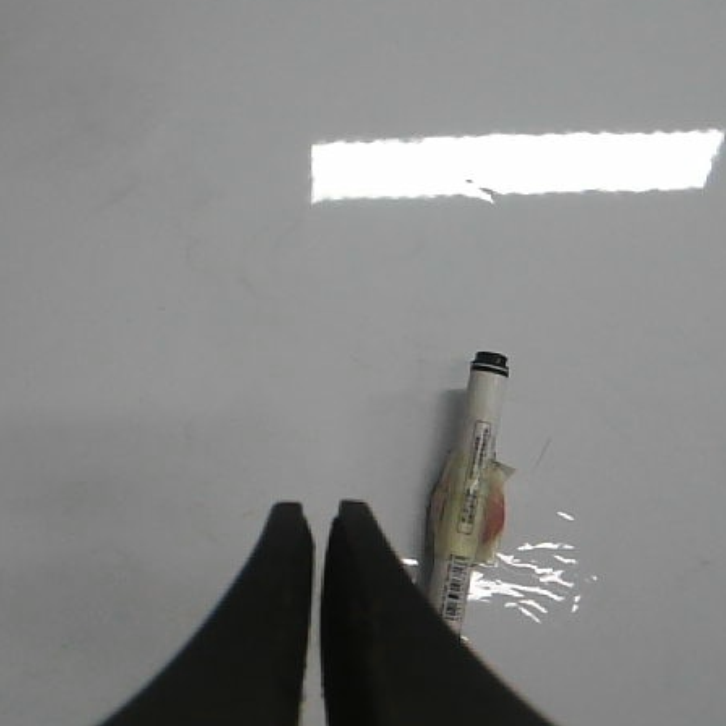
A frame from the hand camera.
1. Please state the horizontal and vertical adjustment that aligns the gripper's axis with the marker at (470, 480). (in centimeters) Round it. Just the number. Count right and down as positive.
[6, 9]
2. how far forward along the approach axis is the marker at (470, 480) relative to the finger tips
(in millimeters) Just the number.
174
